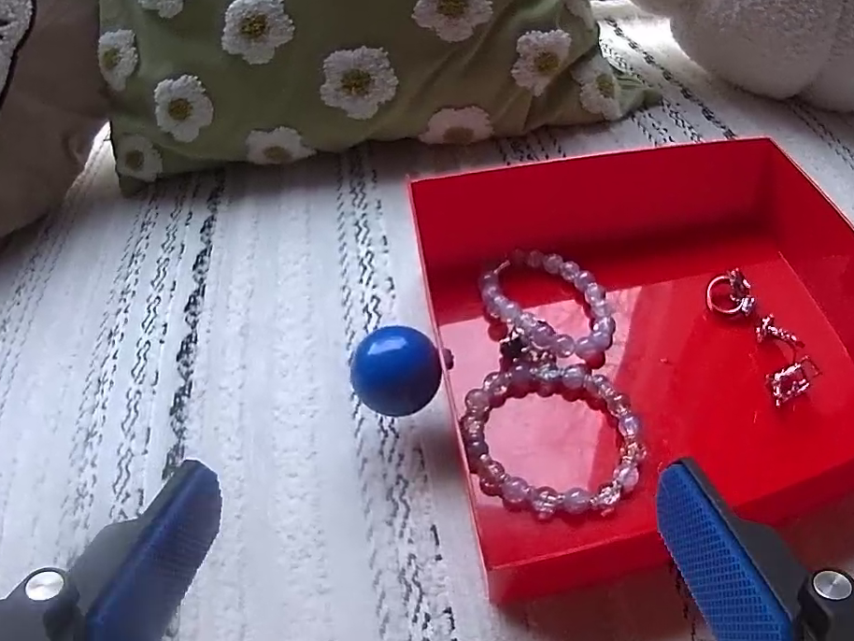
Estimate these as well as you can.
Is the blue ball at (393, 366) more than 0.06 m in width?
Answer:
no
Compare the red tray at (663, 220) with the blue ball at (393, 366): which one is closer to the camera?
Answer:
the blue ball
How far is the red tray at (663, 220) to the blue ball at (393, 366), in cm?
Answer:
18 cm
